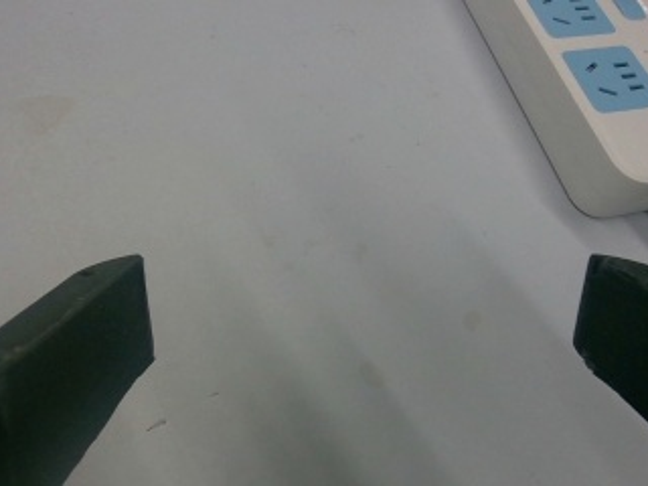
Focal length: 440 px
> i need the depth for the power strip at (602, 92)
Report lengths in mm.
178 millimetres or so.
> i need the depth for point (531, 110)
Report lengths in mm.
201 millimetres or so.
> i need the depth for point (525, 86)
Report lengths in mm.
202 millimetres or so.
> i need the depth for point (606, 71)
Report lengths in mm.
183 millimetres or so.
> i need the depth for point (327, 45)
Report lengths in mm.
217 millimetres or so.
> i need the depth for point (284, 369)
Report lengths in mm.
149 millimetres or so.
